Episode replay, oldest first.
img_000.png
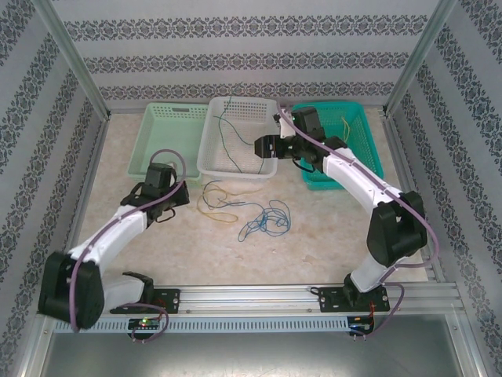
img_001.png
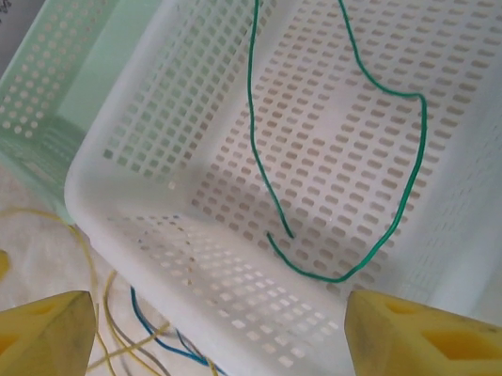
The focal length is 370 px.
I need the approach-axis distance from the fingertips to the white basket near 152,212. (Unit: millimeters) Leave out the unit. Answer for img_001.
198
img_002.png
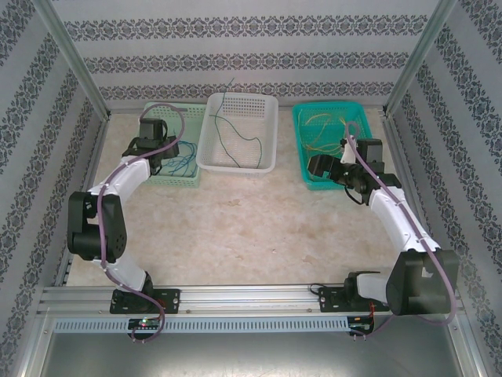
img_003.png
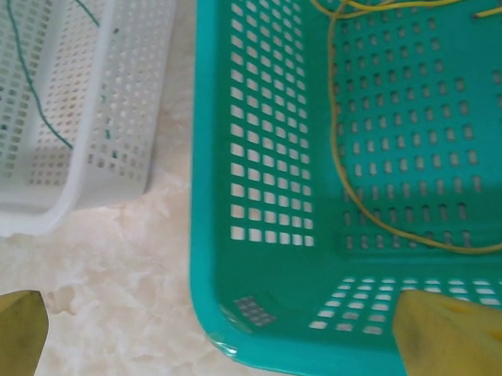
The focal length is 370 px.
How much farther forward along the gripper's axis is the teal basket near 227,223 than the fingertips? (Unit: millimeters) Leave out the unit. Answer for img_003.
76
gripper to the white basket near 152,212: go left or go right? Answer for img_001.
left
